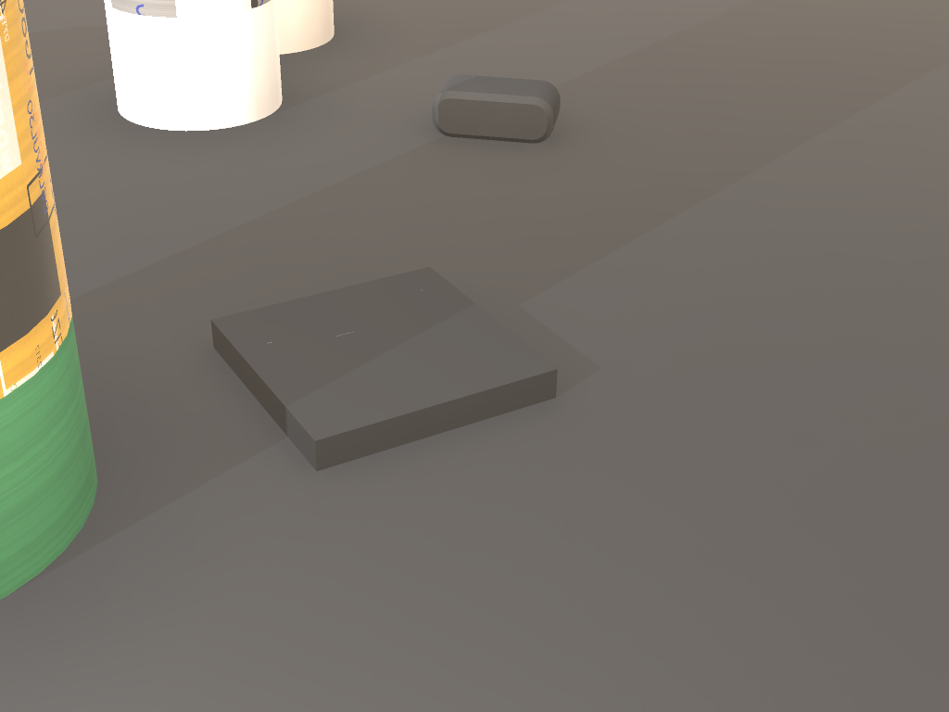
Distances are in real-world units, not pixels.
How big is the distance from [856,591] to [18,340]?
16.2cm

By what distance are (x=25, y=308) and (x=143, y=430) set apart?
0.223 feet

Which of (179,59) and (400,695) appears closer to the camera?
(400,695)

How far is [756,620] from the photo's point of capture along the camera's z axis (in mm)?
242

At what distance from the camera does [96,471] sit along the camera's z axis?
0.920ft

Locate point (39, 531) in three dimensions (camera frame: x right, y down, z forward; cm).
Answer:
(-8.3, 3.3, 24.8)

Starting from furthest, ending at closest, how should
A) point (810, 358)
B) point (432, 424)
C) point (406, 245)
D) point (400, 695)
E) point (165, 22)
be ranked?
point (165, 22), point (406, 245), point (810, 358), point (432, 424), point (400, 695)

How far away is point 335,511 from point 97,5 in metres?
0.408

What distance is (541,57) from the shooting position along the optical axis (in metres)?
0.539

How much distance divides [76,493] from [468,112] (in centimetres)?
23.4

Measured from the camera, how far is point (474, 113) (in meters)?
0.450

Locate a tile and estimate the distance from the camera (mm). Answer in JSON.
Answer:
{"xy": [380, 365], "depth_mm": 305}

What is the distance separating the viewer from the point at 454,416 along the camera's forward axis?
0.295 m

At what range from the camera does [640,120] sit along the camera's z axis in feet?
1.559

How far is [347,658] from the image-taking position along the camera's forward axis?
23.2cm

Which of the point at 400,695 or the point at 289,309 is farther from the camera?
the point at 289,309

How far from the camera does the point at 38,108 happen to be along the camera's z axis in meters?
0.235

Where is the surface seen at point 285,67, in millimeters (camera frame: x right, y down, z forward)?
(-76, -116, 524)
